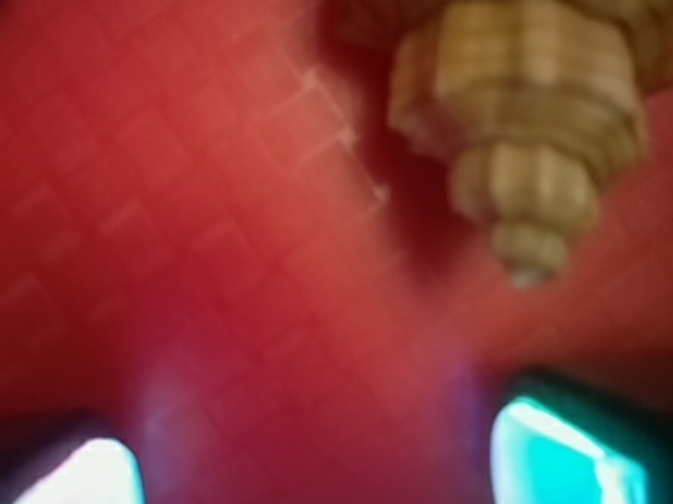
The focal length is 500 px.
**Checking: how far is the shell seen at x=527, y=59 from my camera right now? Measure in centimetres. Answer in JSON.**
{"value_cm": 3.7}

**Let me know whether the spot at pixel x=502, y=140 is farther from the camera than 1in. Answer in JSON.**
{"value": true}

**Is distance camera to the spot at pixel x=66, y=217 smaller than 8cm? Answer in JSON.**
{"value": true}

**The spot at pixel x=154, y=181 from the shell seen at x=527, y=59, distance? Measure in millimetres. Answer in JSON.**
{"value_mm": 42}

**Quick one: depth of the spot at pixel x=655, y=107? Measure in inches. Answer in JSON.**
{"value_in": 2.5}

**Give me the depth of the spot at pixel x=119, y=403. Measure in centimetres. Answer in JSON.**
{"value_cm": 6.0}

